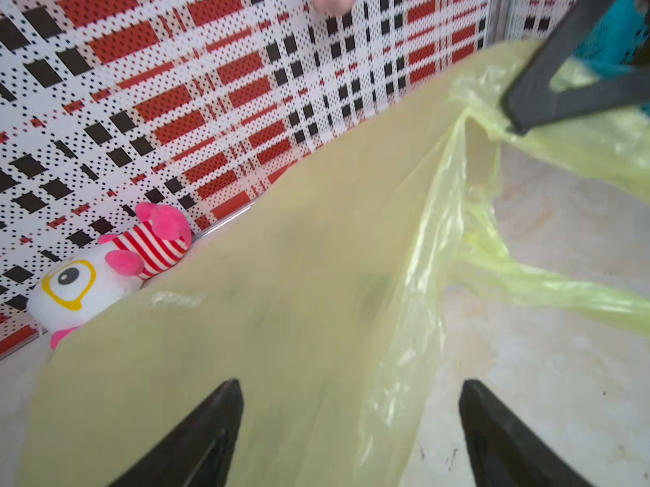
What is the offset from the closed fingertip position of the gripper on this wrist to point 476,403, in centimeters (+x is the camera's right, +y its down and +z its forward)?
(3.8, -0.3, -1.4)

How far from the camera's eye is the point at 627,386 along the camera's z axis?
20.5cm

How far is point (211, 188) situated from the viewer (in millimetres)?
492

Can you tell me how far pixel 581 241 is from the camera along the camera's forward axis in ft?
0.942

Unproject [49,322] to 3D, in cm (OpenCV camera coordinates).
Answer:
(-30.6, 8.2, 33.7)

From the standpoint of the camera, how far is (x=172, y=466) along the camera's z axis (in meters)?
0.065

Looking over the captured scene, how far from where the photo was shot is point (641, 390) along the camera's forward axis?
20.1 cm

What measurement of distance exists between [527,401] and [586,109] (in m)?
0.226

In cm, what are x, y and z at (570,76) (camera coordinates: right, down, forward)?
(9.3, -6.0, 9.5)

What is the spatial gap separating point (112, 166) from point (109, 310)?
0.593 ft

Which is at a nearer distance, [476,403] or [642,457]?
[476,403]

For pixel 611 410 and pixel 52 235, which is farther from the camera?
pixel 52 235

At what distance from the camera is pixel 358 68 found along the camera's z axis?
511 millimetres

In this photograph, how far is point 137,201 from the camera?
440mm

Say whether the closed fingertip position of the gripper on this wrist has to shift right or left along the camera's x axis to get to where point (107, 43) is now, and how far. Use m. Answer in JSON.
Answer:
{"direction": "left", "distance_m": 0.254}

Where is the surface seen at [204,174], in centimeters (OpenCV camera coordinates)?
(-19.6, -10.8, 47.3)

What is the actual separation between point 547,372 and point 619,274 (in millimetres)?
135

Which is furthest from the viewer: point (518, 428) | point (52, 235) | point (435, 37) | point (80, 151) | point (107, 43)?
point (435, 37)

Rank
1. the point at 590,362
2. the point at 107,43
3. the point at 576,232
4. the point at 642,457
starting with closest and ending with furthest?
the point at 642,457 → the point at 590,362 → the point at 576,232 → the point at 107,43

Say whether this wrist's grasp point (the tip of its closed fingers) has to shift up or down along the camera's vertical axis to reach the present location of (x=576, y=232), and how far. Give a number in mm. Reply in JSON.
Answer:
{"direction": "up", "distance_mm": 61}

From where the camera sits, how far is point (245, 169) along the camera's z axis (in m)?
0.508

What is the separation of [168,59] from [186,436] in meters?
0.430

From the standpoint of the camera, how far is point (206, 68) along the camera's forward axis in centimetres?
39.4

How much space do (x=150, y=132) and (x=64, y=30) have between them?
0.116 m

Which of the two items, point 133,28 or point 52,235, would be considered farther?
point 52,235

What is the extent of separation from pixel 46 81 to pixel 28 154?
0.084 meters

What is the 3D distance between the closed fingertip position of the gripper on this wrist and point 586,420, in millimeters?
241
